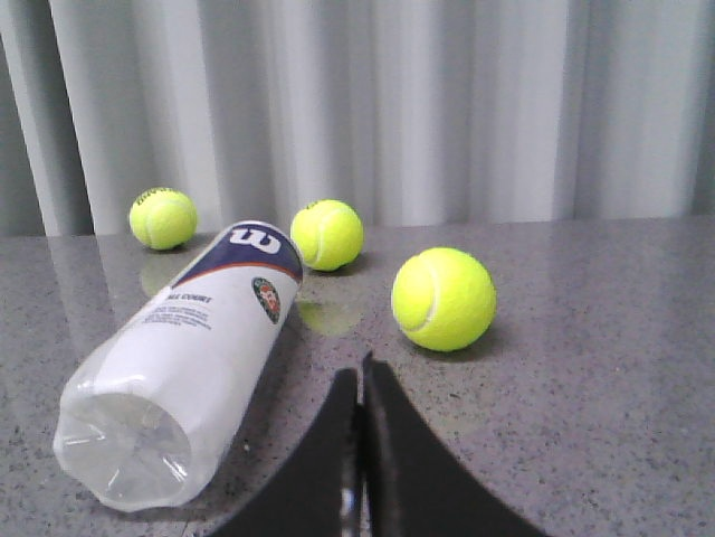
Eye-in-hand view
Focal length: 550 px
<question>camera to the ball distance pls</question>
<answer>19.1 in</answer>
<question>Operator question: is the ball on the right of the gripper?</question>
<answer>No</answer>
